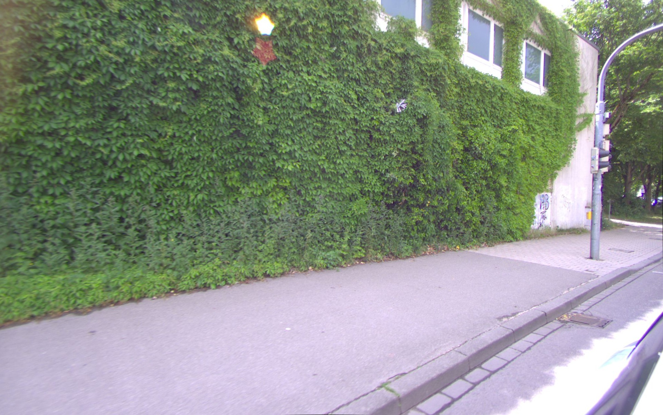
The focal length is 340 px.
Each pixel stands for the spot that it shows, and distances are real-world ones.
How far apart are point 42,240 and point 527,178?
1314 cm

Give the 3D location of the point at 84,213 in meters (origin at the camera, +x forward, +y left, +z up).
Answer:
(4.64, 3.28, -0.13)

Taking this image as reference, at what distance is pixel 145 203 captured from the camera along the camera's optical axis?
5078mm

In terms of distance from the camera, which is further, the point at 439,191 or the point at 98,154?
the point at 439,191

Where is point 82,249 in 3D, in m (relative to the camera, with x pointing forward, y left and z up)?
(4.41, 3.15, -0.58)

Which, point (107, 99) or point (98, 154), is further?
point (107, 99)

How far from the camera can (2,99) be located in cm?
420

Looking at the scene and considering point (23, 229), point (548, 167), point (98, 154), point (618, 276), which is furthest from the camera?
point (548, 167)

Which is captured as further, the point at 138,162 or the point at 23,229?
the point at 138,162

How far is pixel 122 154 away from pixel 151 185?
549 millimetres

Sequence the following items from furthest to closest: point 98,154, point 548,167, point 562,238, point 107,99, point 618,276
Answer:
point 548,167 → point 562,238 → point 618,276 → point 107,99 → point 98,154

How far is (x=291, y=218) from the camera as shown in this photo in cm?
633

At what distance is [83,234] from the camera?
4.51m

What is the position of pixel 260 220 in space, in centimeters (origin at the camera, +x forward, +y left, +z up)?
(635, 124, -31)

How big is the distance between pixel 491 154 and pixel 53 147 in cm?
1037

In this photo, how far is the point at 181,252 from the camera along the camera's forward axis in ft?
16.3

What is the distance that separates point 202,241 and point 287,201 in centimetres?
159

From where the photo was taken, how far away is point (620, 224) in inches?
750

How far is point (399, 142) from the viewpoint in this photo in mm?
7829

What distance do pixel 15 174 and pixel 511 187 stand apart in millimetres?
12055

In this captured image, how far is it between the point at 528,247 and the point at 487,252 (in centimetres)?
203

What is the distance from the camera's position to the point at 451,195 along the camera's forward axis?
905cm

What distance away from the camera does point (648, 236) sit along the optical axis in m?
14.1
